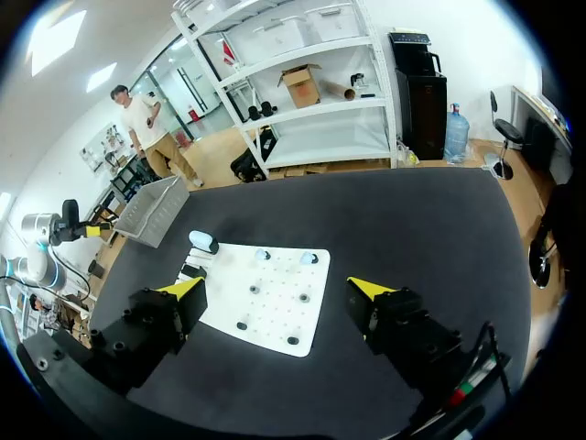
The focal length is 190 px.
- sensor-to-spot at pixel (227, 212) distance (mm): 445
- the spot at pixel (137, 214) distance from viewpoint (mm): 654
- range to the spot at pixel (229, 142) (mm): 2952
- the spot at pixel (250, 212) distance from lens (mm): 413
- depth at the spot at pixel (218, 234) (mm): 405
